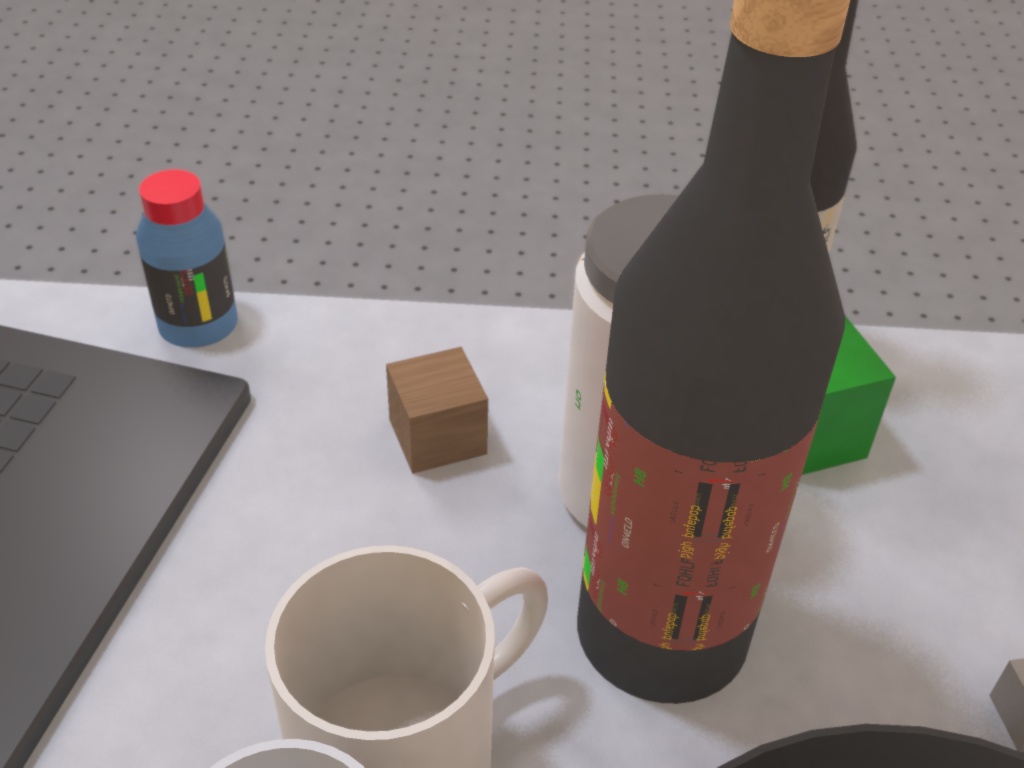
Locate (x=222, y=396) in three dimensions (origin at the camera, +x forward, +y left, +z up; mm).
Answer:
(597, 147, -6)

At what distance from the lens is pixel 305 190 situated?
202.8cm

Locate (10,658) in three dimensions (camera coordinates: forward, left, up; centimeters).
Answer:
(48.5, 20.6, -11.3)

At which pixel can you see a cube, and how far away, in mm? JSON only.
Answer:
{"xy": [437, 409], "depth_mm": 556}

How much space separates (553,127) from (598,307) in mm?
1787

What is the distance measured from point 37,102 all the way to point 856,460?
6.606ft

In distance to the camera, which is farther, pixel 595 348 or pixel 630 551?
pixel 595 348

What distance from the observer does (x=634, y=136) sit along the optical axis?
2.181 meters

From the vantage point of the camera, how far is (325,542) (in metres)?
0.547

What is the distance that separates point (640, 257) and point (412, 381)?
0.700ft

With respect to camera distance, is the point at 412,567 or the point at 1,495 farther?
the point at 1,495

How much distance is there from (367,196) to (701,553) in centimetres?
167.5

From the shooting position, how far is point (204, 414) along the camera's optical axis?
1.928 feet

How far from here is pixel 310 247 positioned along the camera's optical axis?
6.281 feet

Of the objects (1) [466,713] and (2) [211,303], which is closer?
(1) [466,713]

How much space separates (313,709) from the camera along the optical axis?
0.475m

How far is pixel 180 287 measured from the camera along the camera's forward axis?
0.611 metres

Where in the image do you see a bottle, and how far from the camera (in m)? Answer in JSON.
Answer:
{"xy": [715, 376], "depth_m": 0.363}

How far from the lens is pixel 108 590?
51.0 cm
